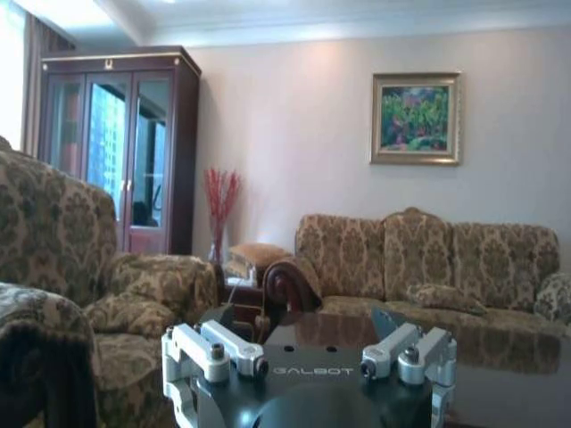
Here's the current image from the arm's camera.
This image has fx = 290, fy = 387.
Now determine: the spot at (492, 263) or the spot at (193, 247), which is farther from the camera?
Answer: The spot at (193, 247)
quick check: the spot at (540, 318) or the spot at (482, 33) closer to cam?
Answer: The spot at (540, 318)
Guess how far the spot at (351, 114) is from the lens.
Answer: Approx. 2.85 m
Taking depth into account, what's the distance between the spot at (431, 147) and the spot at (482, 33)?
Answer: Approx. 0.91 m
